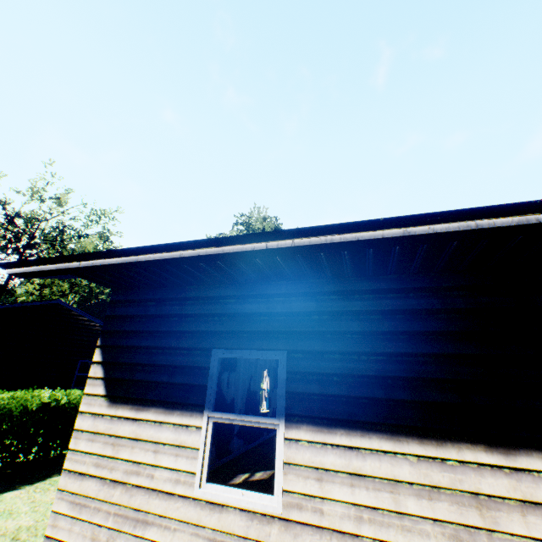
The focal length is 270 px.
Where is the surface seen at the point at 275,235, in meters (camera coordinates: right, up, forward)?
(0.04, 0.33, 2.45)

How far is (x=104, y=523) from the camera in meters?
3.28

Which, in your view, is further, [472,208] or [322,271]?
[322,271]

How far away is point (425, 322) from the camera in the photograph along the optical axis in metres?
2.98

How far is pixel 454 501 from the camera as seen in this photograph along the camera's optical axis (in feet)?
7.88

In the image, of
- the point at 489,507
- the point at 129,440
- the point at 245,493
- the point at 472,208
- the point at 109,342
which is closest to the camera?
the point at 472,208

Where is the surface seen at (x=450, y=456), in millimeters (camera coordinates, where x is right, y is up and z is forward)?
(1673, -1720, 2520)

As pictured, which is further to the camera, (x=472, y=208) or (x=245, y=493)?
(x=245, y=493)

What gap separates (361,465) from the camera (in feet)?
8.87

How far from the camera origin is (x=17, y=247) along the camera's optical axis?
29.3 metres

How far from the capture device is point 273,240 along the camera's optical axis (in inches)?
98.3

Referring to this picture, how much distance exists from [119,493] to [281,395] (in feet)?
7.83

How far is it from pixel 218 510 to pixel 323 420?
4.97 ft

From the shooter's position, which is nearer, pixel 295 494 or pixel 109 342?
pixel 295 494

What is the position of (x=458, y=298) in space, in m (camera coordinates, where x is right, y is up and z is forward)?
(2.05, -0.30, 2.96)

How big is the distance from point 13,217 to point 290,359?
133 ft

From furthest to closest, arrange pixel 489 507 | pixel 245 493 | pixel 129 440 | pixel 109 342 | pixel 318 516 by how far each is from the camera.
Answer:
pixel 109 342 > pixel 129 440 > pixel 245 493 > pixel 318 516 > pixel 489 507

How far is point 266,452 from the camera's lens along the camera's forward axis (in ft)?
28.2

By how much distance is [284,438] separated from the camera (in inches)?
118

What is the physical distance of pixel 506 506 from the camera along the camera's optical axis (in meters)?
2.29

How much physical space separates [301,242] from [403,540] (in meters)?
2.81

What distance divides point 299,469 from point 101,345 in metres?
3.43

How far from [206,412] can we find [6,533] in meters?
6.21
